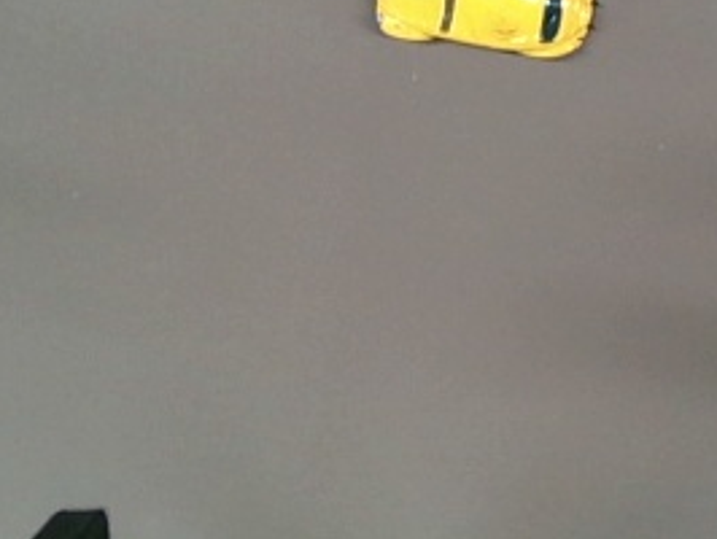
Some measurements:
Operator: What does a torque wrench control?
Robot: How tightly a fastener is turned
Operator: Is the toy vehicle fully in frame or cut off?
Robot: Cut off by the top edge
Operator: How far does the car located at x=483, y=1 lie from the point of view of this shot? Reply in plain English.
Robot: Roughly 0.479m from the viewpoint.
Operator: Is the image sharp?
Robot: No, the image is rather soft and low in detail.
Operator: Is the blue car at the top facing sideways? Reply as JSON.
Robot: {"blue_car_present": false, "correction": "The car at the top is yellow, and it lies roughly sideways."}
